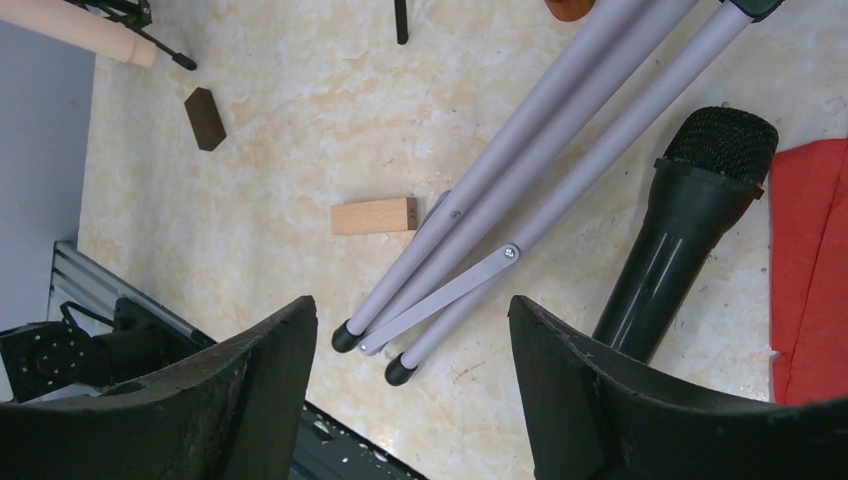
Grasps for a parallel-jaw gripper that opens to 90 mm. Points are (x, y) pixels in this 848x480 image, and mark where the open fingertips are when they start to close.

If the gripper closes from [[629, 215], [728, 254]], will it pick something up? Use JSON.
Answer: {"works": true}

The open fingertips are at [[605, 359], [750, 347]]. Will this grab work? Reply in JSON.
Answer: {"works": false, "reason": "slips"}

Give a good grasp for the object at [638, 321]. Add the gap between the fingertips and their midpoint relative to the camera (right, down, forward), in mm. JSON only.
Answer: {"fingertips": [[621, 207], [733, 260]], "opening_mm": 61, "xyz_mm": [136, -6, 233]}

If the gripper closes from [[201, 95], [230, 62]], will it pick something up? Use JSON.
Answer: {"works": false, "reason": "finger_hits_object"}

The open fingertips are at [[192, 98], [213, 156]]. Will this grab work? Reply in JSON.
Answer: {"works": false, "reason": "blocked"}

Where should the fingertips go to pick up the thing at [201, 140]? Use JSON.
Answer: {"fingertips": [[191, 136], [224, 95]]}

